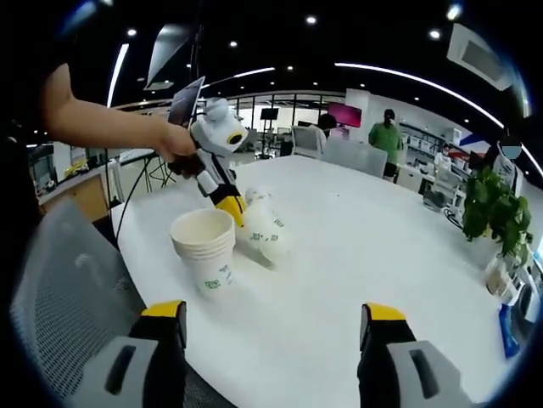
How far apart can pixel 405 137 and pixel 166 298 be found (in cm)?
478.9

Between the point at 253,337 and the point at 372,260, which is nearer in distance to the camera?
the point at 253,337

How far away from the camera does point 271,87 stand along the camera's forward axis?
13.638 feet

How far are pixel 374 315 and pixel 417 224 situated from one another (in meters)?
0.44

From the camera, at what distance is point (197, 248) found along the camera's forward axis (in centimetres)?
15.6

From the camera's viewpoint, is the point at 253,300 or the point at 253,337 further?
the point at 253,300

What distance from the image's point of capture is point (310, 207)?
1.307 feet

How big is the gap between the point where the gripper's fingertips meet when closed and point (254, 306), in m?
0.09

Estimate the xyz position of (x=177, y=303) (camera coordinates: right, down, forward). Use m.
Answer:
(-0.056, 0.053, 0.085)

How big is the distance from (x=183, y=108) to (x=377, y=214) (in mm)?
760

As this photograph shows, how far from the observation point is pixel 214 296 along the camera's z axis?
0.20 meters

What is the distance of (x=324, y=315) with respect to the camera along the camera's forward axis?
0.597 ft

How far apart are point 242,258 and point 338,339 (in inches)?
6.79

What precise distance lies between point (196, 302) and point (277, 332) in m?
0.10

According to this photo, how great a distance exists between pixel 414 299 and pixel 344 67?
4.51 m

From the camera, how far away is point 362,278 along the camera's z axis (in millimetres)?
230

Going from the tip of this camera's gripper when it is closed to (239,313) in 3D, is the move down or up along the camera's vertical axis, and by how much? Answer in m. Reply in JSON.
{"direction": "down", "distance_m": 0.059}

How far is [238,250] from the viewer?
0.27 m

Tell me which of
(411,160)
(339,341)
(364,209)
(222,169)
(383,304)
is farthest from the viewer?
(411,160)

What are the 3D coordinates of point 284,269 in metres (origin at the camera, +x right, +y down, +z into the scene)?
(0.017, 0.079, 0.244)

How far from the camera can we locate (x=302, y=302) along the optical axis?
0.20 meters

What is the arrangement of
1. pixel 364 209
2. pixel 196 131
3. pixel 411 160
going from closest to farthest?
1. pixel 196 131
2. pixel 364 209
3. pixel 411 160

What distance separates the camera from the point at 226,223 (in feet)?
0.65

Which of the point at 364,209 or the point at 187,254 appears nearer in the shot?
the point at 187,254

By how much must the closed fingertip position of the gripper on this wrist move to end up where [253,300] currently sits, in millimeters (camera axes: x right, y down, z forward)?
(-35, 49, 71)

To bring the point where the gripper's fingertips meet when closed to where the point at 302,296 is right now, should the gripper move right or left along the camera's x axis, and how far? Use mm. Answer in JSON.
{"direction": "right", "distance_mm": 26}

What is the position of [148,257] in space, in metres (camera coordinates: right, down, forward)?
(-0.204, 0.071, 0.239)
